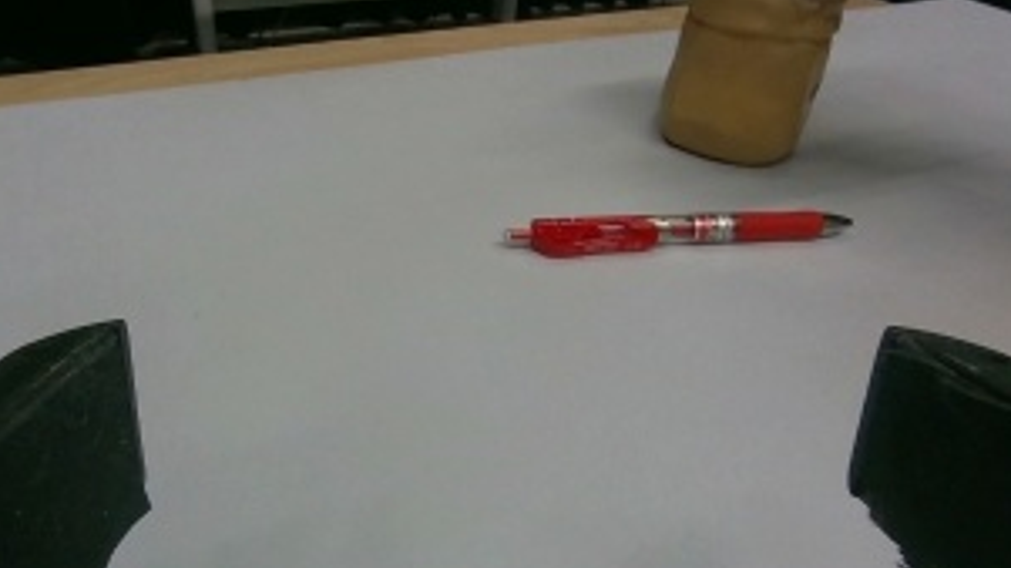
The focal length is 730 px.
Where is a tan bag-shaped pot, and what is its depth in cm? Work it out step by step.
Position in the image: (754, 38)
Edges: (679, 36), (821, 76)
Size in the image = sqrt((821 - 679)**2 + (76 - 36)**2) = 148 px
Actual size ~ 6.7 cm
Distance from the camera = focal length * actual size / size in the image = 730 * 6.7 / 148 = 33.0 cm
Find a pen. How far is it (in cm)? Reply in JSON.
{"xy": [565, 236], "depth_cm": 28.4}
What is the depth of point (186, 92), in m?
0.389
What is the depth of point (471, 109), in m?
0.388
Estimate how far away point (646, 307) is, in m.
0.266
